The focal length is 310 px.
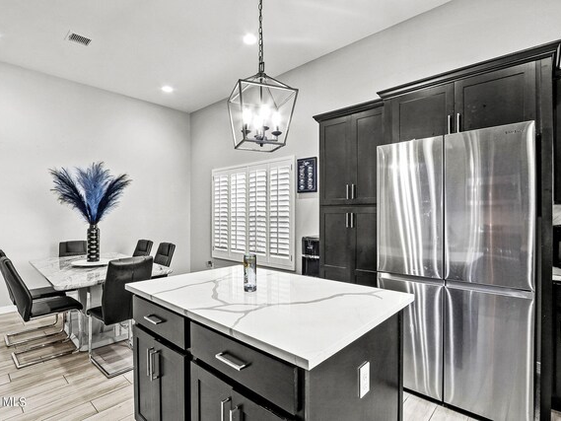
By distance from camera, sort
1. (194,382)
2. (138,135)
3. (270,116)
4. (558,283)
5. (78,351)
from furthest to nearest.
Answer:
(138,135)
(78,351)
(558,283)
(270,116)
(194,382)

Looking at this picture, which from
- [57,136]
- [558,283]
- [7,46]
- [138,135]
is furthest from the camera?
[138,135]

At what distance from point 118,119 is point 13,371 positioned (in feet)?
13.2

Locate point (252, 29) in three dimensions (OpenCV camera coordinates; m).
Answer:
(-0.31, -2.04, 3.53)

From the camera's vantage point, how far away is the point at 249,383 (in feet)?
3.89

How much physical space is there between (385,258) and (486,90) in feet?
4.73

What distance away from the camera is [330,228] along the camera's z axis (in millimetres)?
3263

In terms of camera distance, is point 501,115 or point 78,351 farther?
point 78,351

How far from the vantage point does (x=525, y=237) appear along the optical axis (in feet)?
6.59

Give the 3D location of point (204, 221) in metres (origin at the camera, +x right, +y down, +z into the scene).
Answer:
(-1.50, 0.21, 6.15)

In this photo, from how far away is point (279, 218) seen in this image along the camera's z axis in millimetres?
4575

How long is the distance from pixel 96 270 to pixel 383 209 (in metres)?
2.93

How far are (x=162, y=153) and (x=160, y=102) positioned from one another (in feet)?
3.10

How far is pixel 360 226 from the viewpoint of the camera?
302cm

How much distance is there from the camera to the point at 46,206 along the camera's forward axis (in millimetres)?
4597

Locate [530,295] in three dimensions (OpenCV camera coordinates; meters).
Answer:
(1.56, 0.53, 2.00)

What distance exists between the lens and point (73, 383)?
260cm

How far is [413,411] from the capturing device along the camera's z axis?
90.1 inches

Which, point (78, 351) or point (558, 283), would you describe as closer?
point (558, 283)

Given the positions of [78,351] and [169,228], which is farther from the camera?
[169,228]

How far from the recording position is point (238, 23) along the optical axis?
3419 mm

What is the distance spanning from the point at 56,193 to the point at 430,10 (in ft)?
17.8

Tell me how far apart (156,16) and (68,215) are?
3.27 meters
